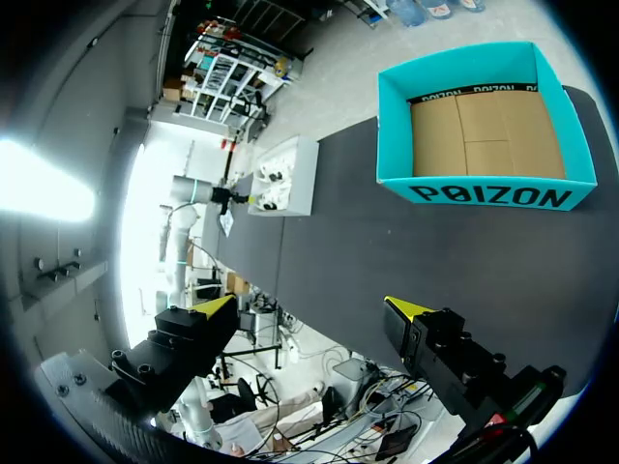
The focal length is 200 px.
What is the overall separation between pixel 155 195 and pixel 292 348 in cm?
436.3

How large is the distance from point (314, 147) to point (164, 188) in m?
4.71

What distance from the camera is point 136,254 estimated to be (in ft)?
10.99

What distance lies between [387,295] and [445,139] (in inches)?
15.77

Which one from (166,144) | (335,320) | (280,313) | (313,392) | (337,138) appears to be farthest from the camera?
(166,144)

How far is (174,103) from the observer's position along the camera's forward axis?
3713 mm

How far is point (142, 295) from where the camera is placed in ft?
5.04

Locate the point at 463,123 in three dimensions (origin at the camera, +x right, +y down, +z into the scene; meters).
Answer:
(0.350, -0.240, 0.326)

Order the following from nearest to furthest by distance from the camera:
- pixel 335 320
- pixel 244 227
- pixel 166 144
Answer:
pixel 335 320, pixel 244 227, pixel 166 144

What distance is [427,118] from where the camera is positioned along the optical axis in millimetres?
402

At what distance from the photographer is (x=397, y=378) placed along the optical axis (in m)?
0.90

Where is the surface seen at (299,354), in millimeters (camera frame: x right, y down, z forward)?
(-128, 1348, 1885)

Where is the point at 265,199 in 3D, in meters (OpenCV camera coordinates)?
(-0.197, -0.122, 0.860)

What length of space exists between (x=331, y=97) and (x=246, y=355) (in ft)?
13.35

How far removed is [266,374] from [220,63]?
4967mm

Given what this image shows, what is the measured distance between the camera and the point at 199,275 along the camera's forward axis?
14.580 feet

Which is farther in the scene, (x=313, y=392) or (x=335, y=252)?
(x=313, y=392)

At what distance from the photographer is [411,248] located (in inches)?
16.94

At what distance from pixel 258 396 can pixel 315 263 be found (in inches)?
112.63

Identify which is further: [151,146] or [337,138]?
[151,146]

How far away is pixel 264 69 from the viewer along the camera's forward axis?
2.58 m

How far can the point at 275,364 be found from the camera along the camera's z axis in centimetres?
209.2

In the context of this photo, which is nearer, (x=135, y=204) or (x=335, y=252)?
(x=335, y=252)
